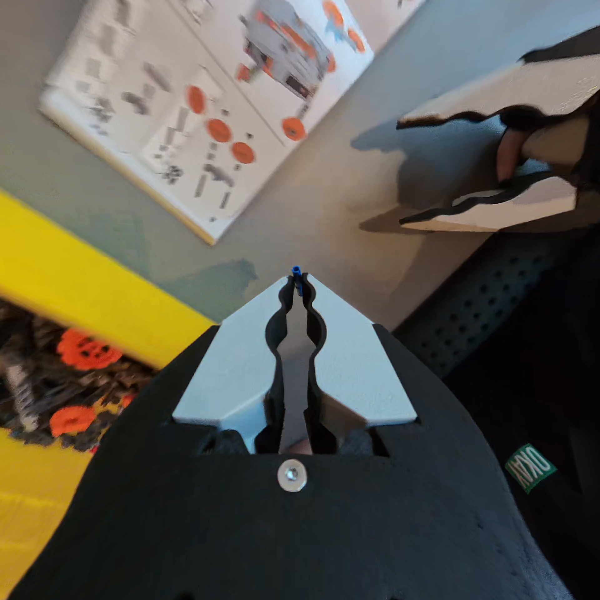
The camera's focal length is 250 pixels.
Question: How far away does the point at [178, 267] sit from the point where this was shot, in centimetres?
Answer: About 21.0 cm from the camera.

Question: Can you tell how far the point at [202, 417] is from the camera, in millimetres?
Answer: It's roughly 65 mm from the lens.

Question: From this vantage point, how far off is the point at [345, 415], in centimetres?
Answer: It's roughly 6.6 cm from the lens.

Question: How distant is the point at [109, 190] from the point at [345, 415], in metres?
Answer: Best guess: 0.215 m.

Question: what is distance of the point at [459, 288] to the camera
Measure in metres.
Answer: The camera is 0.270 m from the point at [459, 288].

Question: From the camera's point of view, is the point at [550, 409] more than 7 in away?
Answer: Yes.

